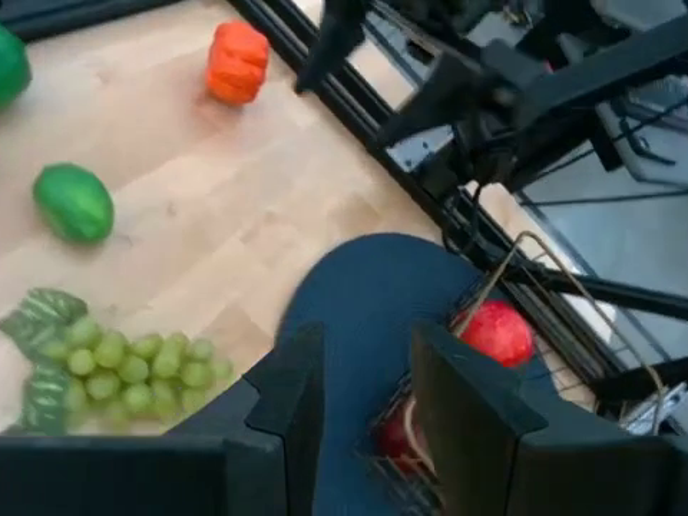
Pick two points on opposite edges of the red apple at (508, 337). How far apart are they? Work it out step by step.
Real size ≈ 7.1 cm
Edge pixels: (474, 314), (532, 354)
Size in pixels = √((532 - 474)² + (354 - 314)²) = 70 px
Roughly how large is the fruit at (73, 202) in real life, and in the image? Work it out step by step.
Real size ≈ 6.4 cm
Edge pixels: (51, 165), (97, 241)
Size in pixels = √((97 - 51)² + (241 - 165)²) = 89 px
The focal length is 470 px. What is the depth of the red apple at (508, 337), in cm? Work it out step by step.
Depth = focal length × real size / size in pixels = 470 × 7.1 / 70 = 47.7 cm
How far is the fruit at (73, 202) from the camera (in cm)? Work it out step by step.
Depth = focal length × real size / size in pixels = 470 × 6.4 / 89 = 33.8 cm
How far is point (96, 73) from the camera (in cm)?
44.0
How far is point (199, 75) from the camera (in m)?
0.502
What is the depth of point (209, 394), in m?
0.346
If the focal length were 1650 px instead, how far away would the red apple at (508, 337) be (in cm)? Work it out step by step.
Depth = focal length × real size / size in pixels = 1650 × 7.1 / 70 = 167.4 cm
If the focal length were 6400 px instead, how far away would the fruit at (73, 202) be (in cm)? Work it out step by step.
Depth = focal length × real size / size in pixels = 6400 × 6.4 / 89 = 460.2 cm
